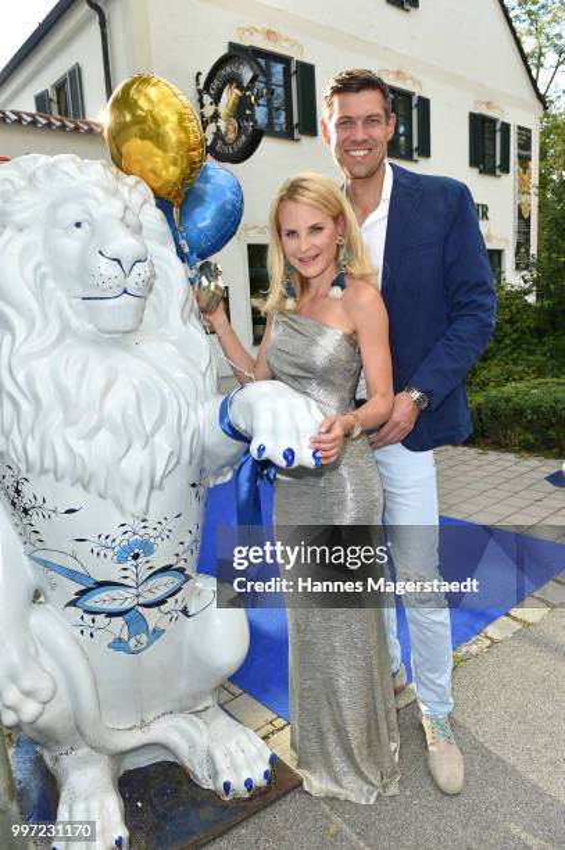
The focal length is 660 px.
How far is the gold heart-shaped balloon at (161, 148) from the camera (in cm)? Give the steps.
Endpoints: (155, 75), (155, 197)
True size: about 33.1 cm
Size in pixels = 197 - 75 = 122 px
Distance from the camera = focal length * true size / size in pixels = 660 * 33.1 / 122 = 179.1 cm
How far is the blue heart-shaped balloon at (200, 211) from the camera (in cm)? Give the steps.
Endpoints: (173, 239), (241, 184)
True size: about 26.3 cm
Size in pixels = sqrt((241 - 173)^2 + (239 - 184)^2) = 87 px
Distance from the camera = focal length * true size / size in pixels = 660 * 26.3 / 87 = 199.5 cm
